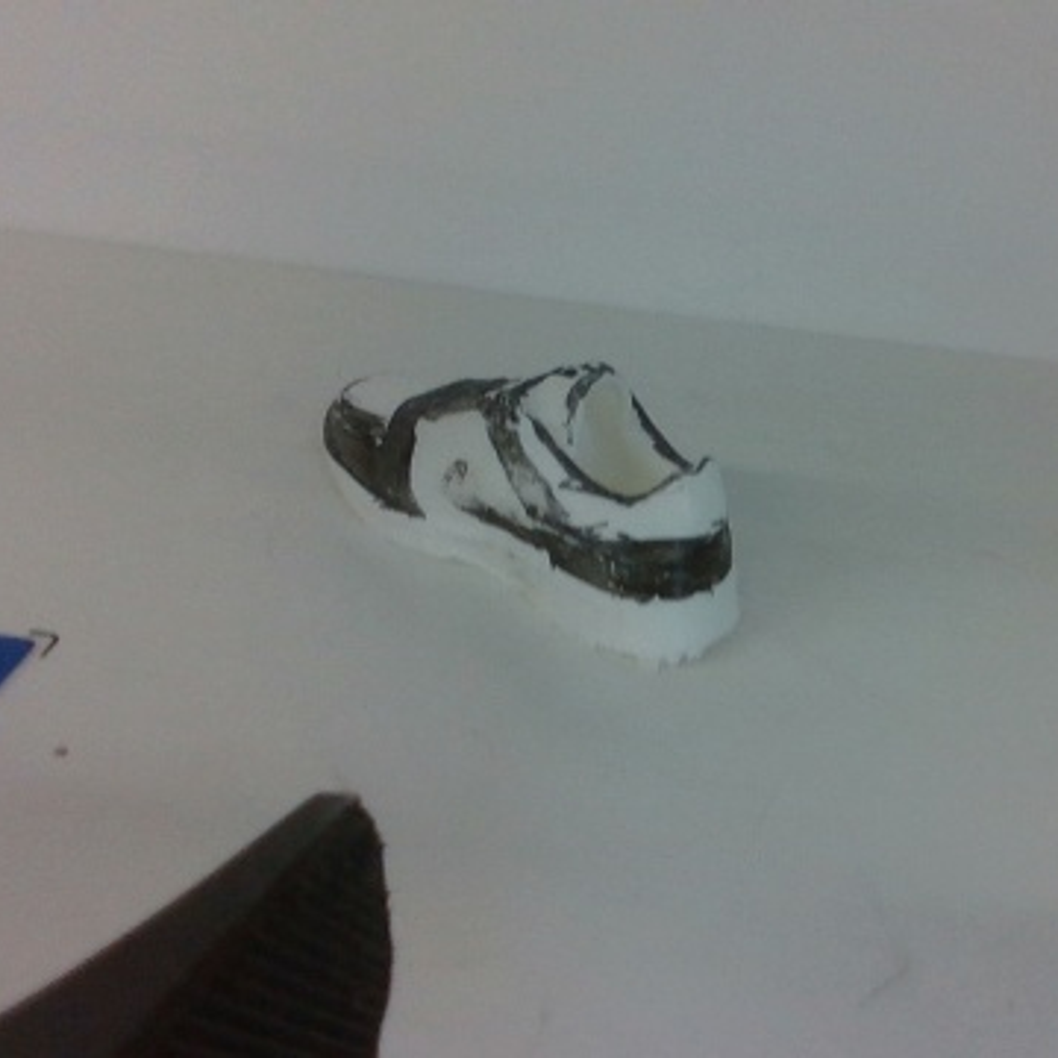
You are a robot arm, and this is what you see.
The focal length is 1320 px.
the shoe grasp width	0.08 metres.
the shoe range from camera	0.38 metres.
